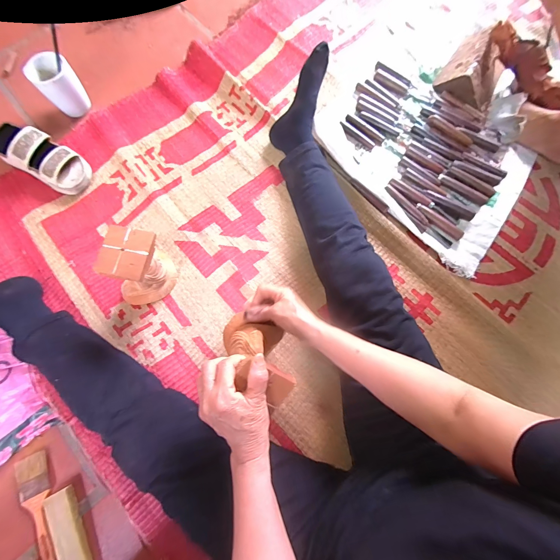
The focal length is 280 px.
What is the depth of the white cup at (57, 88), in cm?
64.2
